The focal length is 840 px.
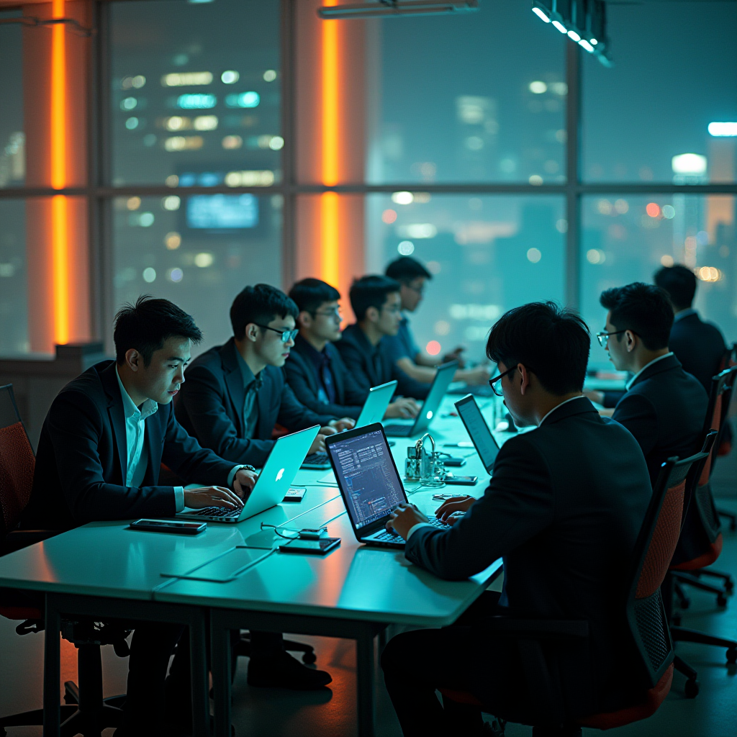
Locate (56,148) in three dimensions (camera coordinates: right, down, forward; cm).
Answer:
(-267, -188, 716)

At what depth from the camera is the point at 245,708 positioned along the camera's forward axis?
292cm

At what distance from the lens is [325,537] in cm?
229

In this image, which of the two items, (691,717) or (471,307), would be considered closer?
(691,717)

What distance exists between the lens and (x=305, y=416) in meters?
4.07

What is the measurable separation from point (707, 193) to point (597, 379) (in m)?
1.73

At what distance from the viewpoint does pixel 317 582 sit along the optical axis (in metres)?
1.97

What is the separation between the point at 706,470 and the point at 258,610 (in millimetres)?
2160

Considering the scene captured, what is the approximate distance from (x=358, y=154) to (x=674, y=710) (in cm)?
487

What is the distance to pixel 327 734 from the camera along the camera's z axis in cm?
275

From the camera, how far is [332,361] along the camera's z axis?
4797mm

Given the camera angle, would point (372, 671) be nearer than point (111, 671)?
Yes

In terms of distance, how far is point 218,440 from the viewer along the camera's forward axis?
10.7 ft

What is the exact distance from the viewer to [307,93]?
6633 millimetres

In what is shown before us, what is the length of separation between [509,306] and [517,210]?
76 cm

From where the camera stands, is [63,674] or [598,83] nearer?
[63,674]

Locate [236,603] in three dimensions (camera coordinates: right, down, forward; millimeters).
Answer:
(-293, 522, 1856)

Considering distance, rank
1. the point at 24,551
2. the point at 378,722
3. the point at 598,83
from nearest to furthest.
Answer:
the point at 24,551 → the point at 378,722 → the point at 598,83

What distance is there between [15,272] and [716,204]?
19.4 ft

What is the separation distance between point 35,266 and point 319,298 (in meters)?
4.11

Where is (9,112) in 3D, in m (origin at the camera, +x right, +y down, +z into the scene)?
(-3.13, -2.23, 7.30)

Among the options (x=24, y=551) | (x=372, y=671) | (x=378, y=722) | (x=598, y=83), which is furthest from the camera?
(x=598, y=83)

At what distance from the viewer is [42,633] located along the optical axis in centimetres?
362
